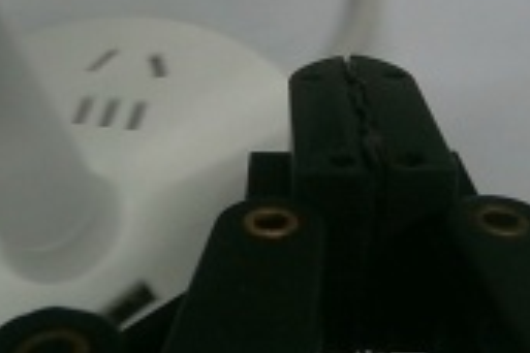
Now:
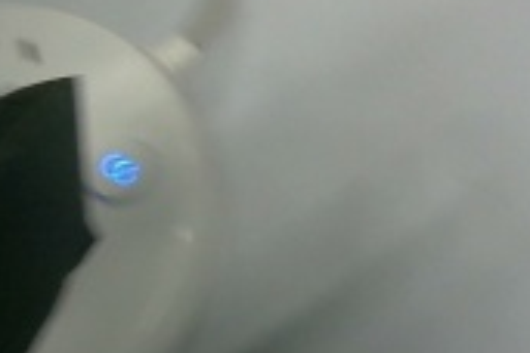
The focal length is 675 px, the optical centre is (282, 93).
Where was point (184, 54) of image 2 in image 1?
hidden
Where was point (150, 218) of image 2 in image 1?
hidden
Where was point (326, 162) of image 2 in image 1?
hidden
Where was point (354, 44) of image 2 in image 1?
[514, 79]
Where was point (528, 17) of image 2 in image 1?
out of view
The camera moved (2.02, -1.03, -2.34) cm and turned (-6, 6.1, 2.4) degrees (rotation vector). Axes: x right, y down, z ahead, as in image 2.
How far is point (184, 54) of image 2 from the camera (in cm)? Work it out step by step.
In image 1: hidden, so can't triangulate
Depth by eye ≈ 18.6 cm
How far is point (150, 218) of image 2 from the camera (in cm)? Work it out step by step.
In image 1: hidden, so can't triangulate
Depth by eye ≈ 15.3 cm
